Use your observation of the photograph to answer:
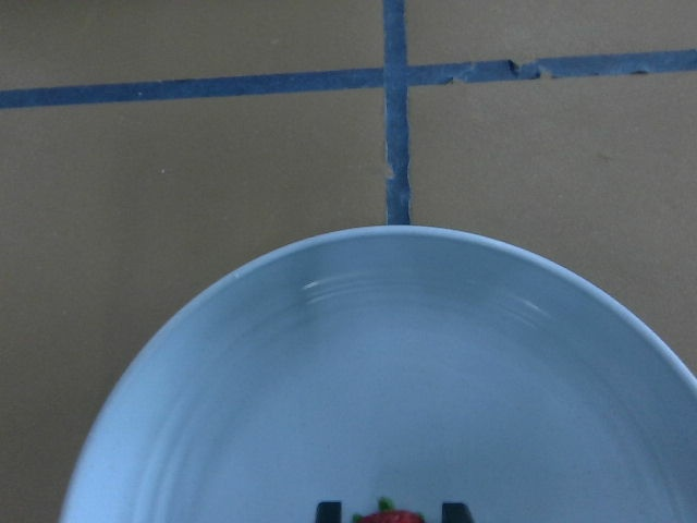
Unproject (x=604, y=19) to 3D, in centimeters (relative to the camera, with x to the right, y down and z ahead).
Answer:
(10.7, -10.1, 21.1)

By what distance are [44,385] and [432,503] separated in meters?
0.149

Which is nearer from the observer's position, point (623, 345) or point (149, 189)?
point (623, 345)

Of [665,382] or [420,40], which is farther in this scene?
[420,40]

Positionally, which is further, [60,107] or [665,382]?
[60,107]

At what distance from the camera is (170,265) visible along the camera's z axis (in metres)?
0.199

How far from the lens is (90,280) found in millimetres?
201

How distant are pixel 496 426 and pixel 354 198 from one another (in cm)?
9.8

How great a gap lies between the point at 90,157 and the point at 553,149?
192 millimetres

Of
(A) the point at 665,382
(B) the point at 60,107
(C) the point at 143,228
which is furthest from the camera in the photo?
(B) the point at 60,107

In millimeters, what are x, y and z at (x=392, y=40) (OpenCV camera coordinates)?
(19, -95, 218)

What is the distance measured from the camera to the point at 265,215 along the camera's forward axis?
7.92 inches

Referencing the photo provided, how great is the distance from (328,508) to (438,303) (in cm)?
7.7

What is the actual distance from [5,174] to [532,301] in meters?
0.223

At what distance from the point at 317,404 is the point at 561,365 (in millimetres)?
84

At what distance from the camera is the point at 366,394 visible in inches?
6.93

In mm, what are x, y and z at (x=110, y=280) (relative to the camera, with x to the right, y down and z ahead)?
(-95, 8, 200)

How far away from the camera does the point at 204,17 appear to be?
233 millimetres

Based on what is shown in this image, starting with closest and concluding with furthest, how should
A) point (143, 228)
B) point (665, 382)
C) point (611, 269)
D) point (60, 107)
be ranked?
point (665, 382) → point (611, 269) → point (143, 228) → point (60, 107)

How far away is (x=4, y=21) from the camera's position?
9.66 inches

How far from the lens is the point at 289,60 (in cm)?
22.1

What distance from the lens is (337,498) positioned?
16.8cm

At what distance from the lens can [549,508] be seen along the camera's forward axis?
16.1 centimetres
